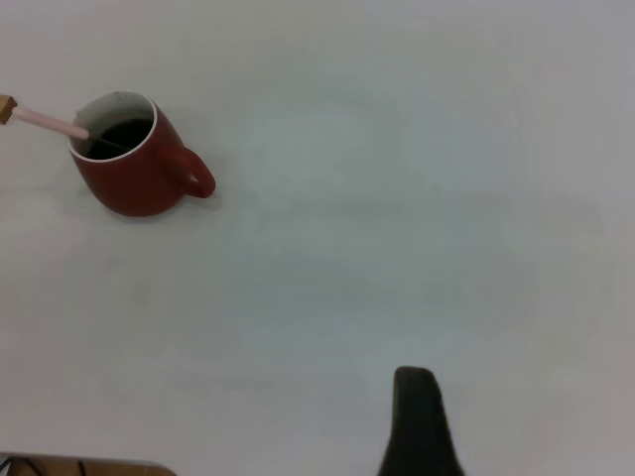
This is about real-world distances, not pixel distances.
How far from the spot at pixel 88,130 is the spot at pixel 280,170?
175mm.
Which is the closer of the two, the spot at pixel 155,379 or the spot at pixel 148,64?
The spot at pixel 155,379.
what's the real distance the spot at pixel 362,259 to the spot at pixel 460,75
231mm.
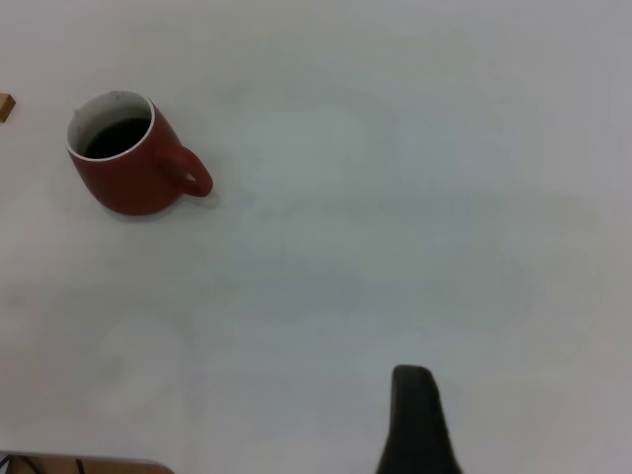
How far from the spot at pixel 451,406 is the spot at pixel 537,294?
119mm.
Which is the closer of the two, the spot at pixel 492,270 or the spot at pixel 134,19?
The spot at pixel 492,270.
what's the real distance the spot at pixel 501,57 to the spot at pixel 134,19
412mm.
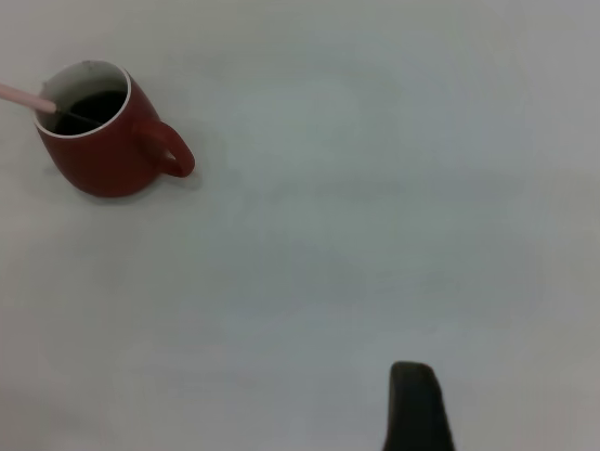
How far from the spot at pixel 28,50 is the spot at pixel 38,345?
317mm.
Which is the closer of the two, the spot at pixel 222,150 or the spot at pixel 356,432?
The spot at pixel 356,432.
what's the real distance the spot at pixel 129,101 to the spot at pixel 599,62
407mm.
